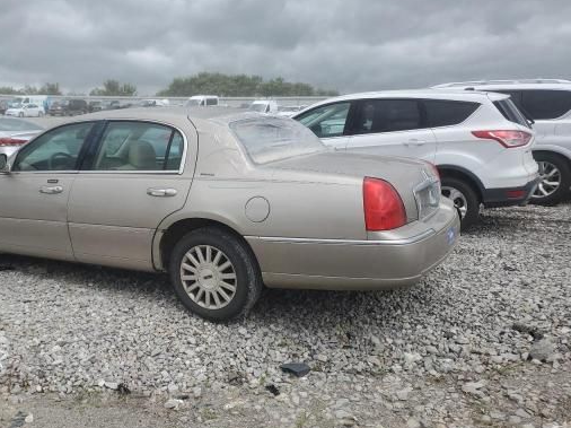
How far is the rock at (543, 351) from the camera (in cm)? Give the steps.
Edges: (529, 349), (556, 349)
Physical size ≈ 17.6 cm
Apparent size = 556 − 529 = 27 px
Focal length ≈ 610 px
Depth = focal length × physical size ÷ apparent size = 610 × 17.6 ÷ 27 = 397.6 cm
